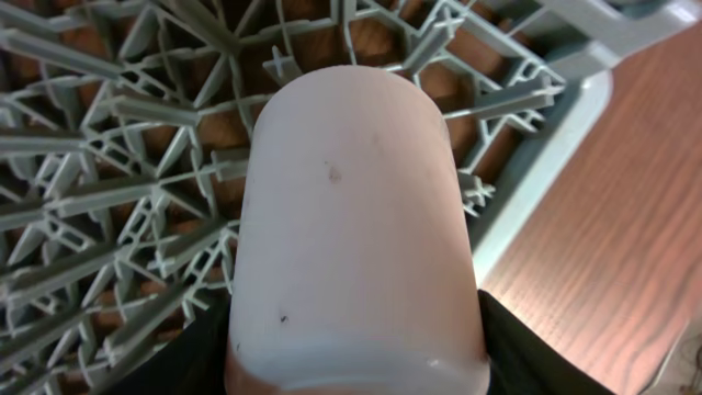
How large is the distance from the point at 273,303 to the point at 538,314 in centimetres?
26.0

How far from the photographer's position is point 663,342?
0.27m

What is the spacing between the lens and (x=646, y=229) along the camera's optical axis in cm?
25.8

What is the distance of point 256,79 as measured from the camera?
231 mm

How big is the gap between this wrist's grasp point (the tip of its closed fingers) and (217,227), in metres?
0.17

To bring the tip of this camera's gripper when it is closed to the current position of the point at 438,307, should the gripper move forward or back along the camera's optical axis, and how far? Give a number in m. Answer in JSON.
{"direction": "back", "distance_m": 0.023}

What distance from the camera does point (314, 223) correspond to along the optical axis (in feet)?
0.25

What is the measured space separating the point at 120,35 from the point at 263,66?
0.312ft

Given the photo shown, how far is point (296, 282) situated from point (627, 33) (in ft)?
0.64

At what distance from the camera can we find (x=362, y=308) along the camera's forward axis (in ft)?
0.22

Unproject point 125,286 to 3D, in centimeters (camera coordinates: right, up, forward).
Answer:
(-15.3, -6.3, 24.3)

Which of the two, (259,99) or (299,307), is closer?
(299,307)

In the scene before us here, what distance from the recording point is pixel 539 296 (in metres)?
0.26

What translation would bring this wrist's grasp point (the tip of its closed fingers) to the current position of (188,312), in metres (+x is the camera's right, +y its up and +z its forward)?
(-0.111, -0.046, 0.151)

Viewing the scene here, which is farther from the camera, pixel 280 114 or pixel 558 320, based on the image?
pixel 558 320

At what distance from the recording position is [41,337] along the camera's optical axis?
0.23 m

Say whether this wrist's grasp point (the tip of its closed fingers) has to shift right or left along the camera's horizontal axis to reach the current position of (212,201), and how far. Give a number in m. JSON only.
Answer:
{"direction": "left", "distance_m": 0.090}

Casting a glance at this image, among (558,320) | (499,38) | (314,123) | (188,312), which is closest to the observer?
(314,123)

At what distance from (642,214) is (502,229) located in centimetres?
11.9

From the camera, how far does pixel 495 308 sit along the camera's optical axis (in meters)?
0.09

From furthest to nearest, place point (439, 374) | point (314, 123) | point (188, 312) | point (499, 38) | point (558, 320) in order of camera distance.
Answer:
point (558, 320)
point (188, 312)
point (499, 38)
point (314, 123)
point (439, 374)

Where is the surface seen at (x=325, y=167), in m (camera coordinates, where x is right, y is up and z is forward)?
(-0.005, 0.007, 0.083)

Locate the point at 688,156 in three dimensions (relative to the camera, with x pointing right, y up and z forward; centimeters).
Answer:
(24.3, 2.8, 25.2)

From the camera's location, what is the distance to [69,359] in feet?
0.83

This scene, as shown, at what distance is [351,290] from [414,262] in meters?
0.01

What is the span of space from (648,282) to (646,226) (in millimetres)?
43
